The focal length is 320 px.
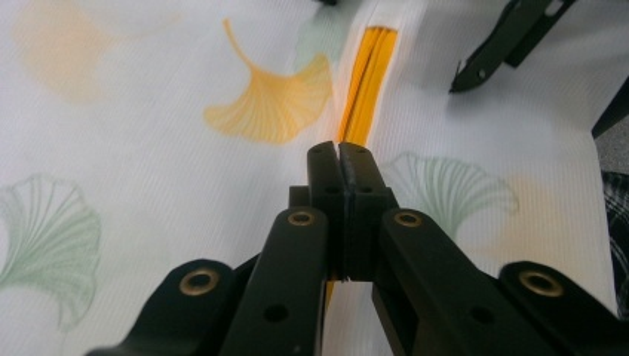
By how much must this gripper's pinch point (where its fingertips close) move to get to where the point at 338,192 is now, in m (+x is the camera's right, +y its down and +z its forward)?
(-0.004, 0.002, -0.031)

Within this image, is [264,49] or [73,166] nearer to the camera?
[73,166]

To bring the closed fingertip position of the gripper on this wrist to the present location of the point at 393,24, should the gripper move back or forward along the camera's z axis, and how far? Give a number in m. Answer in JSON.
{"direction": "forward", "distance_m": 0.022}

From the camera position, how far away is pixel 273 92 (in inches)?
5.02

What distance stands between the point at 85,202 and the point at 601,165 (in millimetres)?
190

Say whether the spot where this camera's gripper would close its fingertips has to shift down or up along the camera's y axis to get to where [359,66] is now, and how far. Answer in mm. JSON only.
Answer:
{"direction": "up", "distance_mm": 47}

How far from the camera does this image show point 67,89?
12.7 cm

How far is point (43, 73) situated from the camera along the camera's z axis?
0.129m

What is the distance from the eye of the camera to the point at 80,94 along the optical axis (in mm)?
127

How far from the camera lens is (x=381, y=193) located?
7.9cm

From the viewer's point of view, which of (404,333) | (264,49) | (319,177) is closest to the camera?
(404,333)

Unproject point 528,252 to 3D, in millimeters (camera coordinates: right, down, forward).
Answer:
(73, 25, 109)

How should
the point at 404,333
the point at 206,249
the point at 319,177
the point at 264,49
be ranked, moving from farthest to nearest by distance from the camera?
the point at 264,49 → the point at 206,249 → the point at 319,177 → the point at 404,333

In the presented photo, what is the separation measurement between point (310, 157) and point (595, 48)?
126mm

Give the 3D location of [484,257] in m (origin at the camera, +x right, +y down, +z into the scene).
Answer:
(0.057, 0.027, 0.108)

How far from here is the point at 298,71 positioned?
0.431 feet

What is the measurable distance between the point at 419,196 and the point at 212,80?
0.093 meters

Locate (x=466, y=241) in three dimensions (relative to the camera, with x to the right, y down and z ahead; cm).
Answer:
(5.2, 2.1, 11.0)

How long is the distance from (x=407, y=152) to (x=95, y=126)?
11.9 centimetres

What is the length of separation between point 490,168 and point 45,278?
15.8 cm

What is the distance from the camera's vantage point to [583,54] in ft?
0.420

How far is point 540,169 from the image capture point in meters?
0.119

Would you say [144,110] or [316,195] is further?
[144,110]

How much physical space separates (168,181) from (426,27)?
0.394 ft

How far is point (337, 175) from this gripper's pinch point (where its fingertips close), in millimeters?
24

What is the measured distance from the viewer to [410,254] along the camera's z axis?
6.3cm
